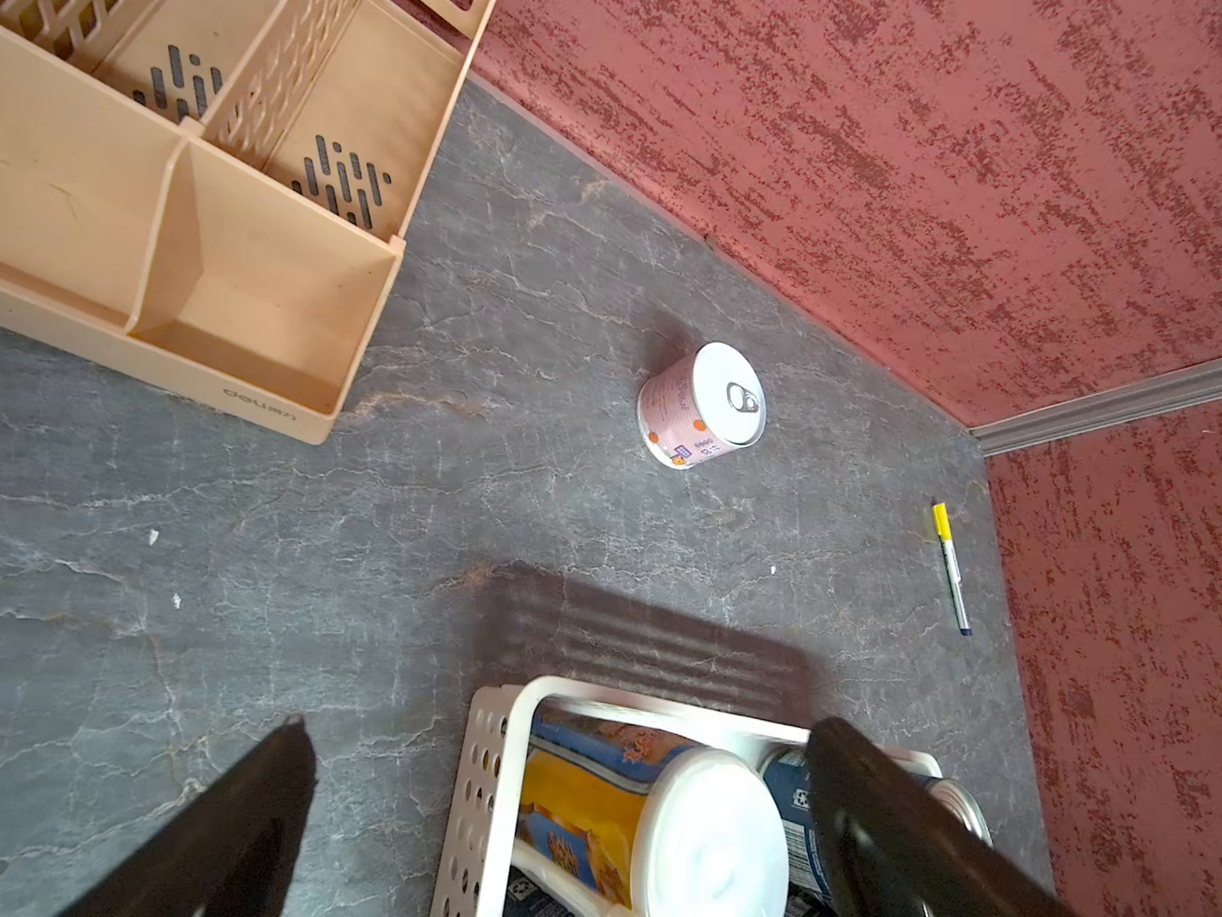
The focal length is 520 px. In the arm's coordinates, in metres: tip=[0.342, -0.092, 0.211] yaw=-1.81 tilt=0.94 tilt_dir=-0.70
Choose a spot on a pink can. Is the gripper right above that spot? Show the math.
Pink can: pixel (699, 409)
Going straight down, the gripper lands at: (348, 685)
Gap right in the image ≈ 0.197 m
Gap up in the image ≈ 0.161 m
Image right, in the arm's axes = (cos(yaw), sin(yaw)) = (cos(-1.81), sin(-1.81)) = (-0.237, -0.972)
Image up, in the arm's axes = (-sin(yaw), cos(yaw)) = (0.972, -0.237)
Move = gap right * image right + gap up * image up = 0.197 * (-0.237, -0.972) + 0.161 * (0.972, -0.237) = (0.110, -0.230) m
New position = tip + move = (0.342, -0.092) + (0.110, -0.230) = (0.452, -0.322) m
Length of the move = sqrt(0.110^2 + (-0.230)^2) = 0.255 m
Lined up (within 0.02 m)? 0.255 >= 0.02, so no
